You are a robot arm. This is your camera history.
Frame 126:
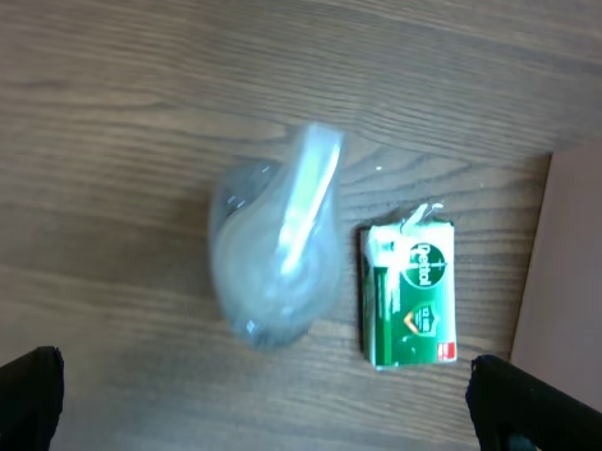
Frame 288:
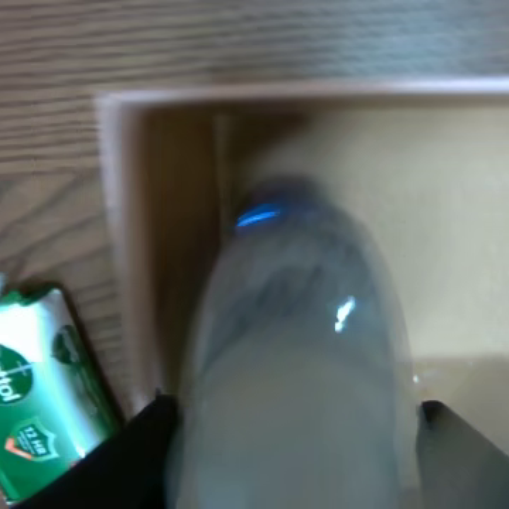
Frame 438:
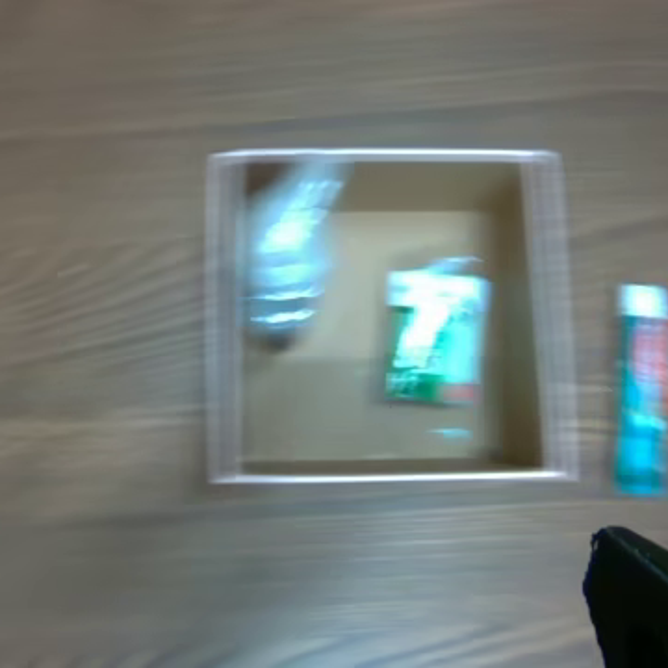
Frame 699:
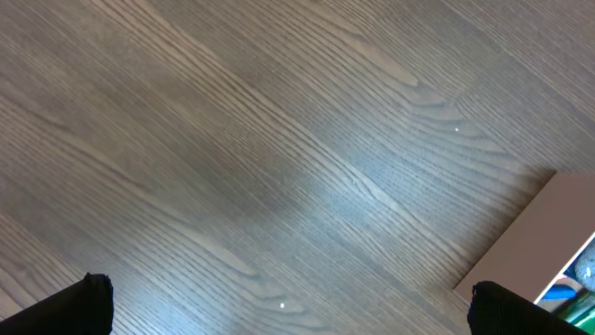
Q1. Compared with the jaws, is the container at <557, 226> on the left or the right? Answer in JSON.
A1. {"answer": "right"}

